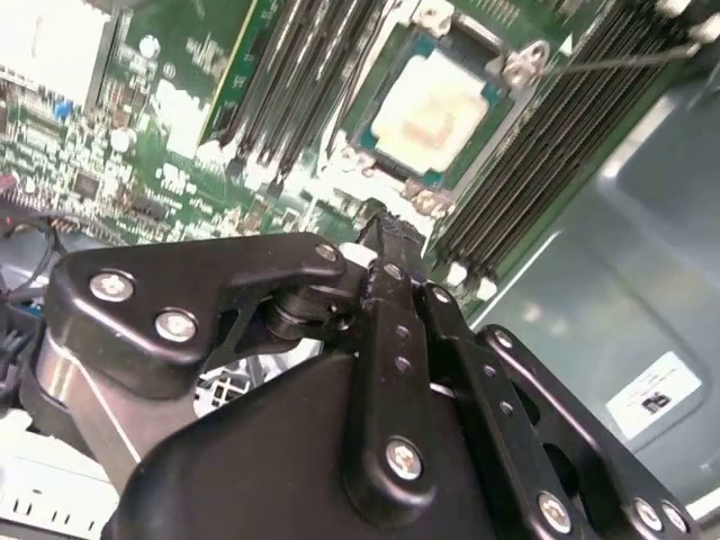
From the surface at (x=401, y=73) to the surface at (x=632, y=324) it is 14 cm.
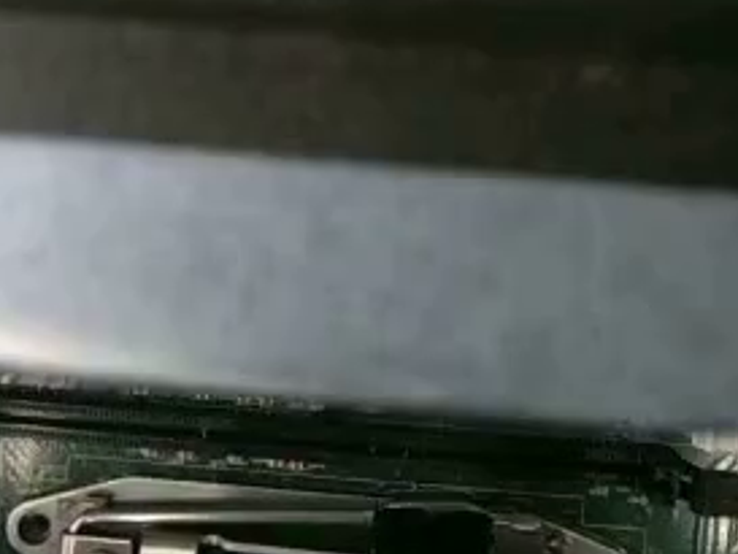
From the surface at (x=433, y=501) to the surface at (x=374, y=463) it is 1 cm.
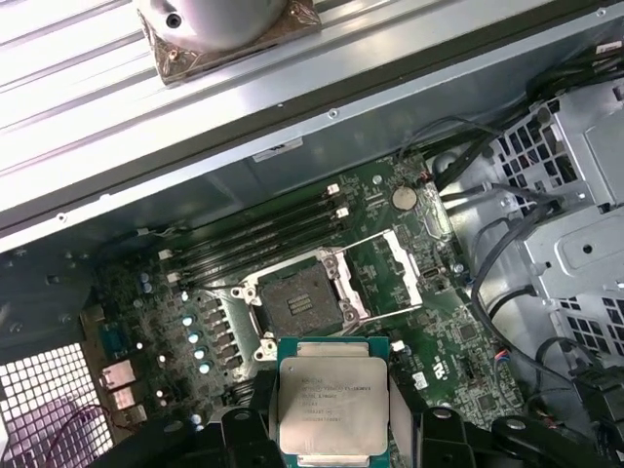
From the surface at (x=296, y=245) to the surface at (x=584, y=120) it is 22 cm.
